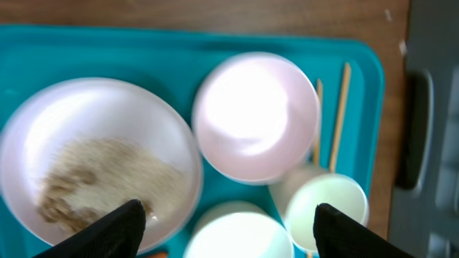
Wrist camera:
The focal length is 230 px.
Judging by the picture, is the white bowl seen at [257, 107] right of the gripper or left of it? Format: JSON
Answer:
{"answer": "right"}
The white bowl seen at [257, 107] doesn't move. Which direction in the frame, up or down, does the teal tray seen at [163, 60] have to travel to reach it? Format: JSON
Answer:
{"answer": "down"}
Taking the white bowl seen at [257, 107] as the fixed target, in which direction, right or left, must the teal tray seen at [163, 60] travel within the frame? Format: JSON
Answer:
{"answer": "right"}
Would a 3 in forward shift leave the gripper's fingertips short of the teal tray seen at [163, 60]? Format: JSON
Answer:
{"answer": true}
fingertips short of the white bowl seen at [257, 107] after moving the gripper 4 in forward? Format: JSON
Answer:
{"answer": true}
